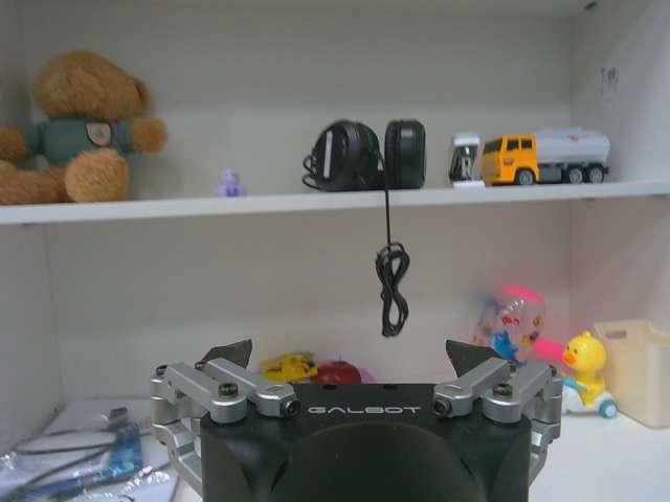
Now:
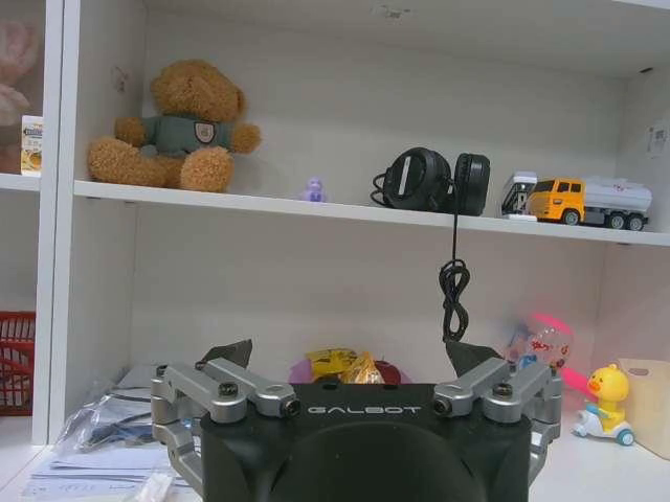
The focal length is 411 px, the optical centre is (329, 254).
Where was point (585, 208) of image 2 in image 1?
[539, 165]
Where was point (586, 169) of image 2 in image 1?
[538, 122]
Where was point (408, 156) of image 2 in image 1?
[330, 131]
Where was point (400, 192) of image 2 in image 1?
[325, 174]
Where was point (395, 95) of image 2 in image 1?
[319, 66]
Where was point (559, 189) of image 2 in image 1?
[508, 148]
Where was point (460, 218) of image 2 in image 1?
[394, 194]
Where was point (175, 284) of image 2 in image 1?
[102, 308]
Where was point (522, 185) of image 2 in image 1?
[466, 148]
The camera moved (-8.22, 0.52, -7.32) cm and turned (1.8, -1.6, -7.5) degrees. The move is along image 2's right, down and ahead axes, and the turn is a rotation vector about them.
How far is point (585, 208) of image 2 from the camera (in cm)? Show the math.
In image 1: (539, 165)
Lens distortion: small
Without the rotation = (539, 165) rotated by (-1.8, 1.6, 7.5) degrees = (562, 206)
Shift in x = 562 - 585 = -23 px
Pixels from centre = 562 - 329 = 233 px
Depth = (focal length * move right - pixels from centre * move ahead) / shift = (411 * (-8.22) - 233 * (-7.32)) / (-23) = (-3378.42 - (-1705.56)) / (-23) = -1672.86 / (-23) = 72.7 cm
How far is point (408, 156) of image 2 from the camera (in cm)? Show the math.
In image 1: (330, 131)
Lens distortion: small
Without the rotation = (330, 131) rotated by (-1.8, 1.6, 7.5) degrees = (356, 147)
Shift in x = 356 - 408 = -52 px
Pixels from centre = 356 - 329 = 27 px
Depth = (focal length * move right - pixels from centre * move ahead) / shift = (411 * (-8.22) - 27 * (-7.32)) / (-52) = (-3378.42 - (-197.64)) / (-52) = -3180.78 / (-52) = 61.2 cm
